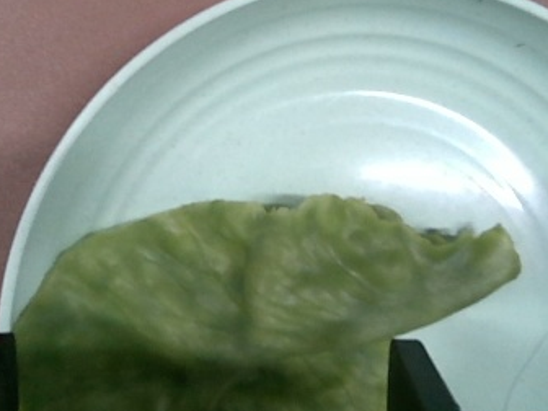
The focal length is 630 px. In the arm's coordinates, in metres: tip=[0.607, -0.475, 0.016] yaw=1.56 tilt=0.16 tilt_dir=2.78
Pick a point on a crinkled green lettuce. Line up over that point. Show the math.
Crinkled green lettuce: pixel (203, 341)
Where the gripper would land: (204, 357)
Error right in the image ≈ 0.000 m
Error up in the image ≈ 0.005 m
Image right, in the arm's axes = (cos(yaw), sin(yaw)) = (cos(1.56), sin(1.56)) = (0.011, 1.000)
Image up, in the arm's axes = (-sin(yaw), cos(yaw)) = (-1.000, 0.011)
Move = error right × image right + error up × image up = 0.000 × (0.011, 1.000) + 0.005 × (-1.000, 0.011) = (-0.005, 0.000) m
Target = tip + move = (0.607, -0.475) + (-0.005, 0.000) = (0.602, -0.475) m
Distance to move = √((-0.005)² + 0.000²) = 0.005 m
Already lined up (within 0.02 m)? 0.005 < 0.02, so yes
